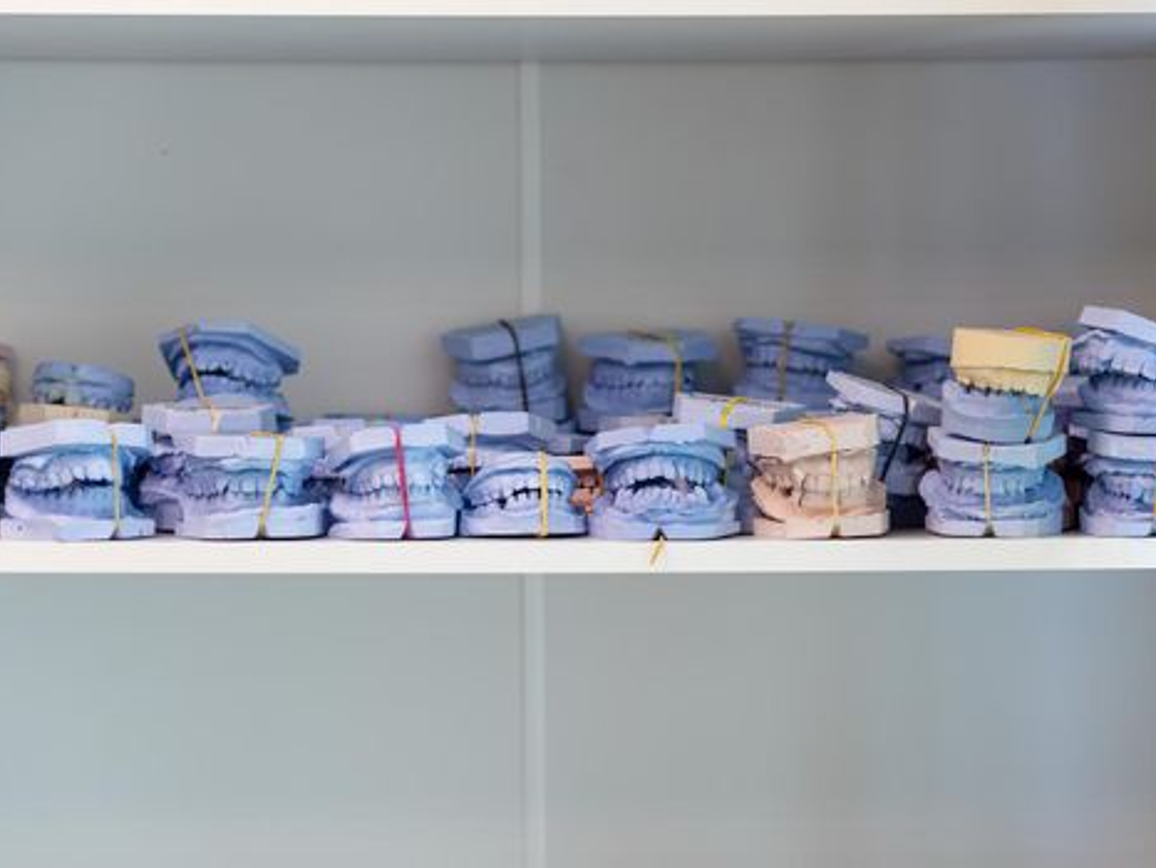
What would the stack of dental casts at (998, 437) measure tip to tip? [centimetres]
9.4 centimetres
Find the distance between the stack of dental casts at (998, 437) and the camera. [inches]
44.2 inches
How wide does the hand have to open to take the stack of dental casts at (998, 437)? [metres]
0.060 metres
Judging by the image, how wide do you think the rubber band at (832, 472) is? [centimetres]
0.4 centimetres
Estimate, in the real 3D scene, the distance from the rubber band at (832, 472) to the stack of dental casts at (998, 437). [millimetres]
77 millimetres
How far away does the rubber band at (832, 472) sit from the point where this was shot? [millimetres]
1127 millimetres
